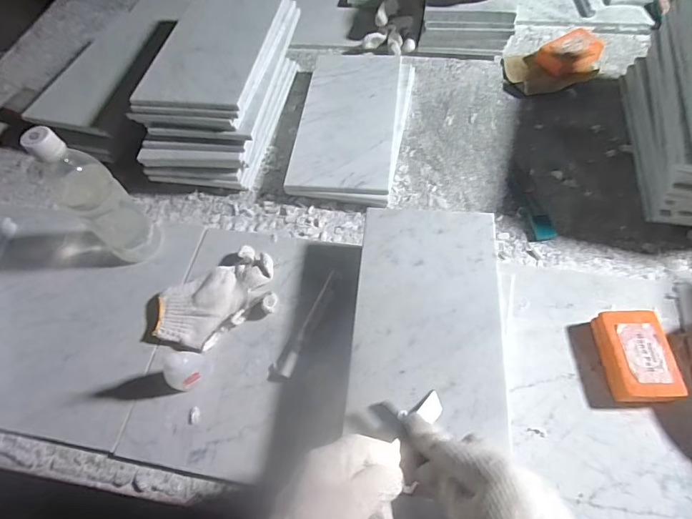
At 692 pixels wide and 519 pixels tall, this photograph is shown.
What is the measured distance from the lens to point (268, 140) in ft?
2.263

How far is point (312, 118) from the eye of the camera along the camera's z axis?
0.659m

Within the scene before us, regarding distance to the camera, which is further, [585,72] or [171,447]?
[585,72]

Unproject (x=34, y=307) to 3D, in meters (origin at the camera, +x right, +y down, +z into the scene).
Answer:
(-0.415, 0.063, 0.546)

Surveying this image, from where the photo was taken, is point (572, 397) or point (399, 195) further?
point (399, 195)

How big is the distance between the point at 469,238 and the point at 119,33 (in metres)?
0.761

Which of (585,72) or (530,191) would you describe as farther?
(585,72)

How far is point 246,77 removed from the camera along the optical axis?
1.808 ft

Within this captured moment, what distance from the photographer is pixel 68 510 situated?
121.6cm

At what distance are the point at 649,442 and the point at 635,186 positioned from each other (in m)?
0.360

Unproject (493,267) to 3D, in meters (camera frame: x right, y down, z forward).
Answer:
(0.163, 0.009, 0.452)

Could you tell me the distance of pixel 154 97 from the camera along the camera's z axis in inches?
21.39

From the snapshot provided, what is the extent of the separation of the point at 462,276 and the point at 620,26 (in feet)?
2.304

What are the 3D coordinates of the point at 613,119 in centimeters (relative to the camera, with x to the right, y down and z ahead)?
(43.5, -22.8, 66.7)

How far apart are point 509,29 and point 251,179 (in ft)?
1.700

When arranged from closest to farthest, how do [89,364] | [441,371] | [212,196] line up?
1. [441,371]
2. [89,364]
3. [212,196]

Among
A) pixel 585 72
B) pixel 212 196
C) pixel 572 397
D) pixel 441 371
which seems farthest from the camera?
pixel 585 72

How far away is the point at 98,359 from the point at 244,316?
188 mm

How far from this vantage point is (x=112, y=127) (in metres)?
0.666

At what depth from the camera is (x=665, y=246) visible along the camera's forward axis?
543 millimetres

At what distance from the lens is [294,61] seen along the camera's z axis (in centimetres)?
78.3

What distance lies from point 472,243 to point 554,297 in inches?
5.20

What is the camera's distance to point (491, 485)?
281 mm
